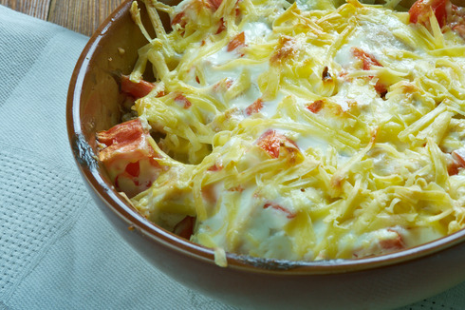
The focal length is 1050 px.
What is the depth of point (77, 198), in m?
0.457
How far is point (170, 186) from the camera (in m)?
0.387
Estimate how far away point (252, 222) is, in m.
0.368
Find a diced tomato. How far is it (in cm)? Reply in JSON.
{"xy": [128, 157], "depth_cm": 39.5}
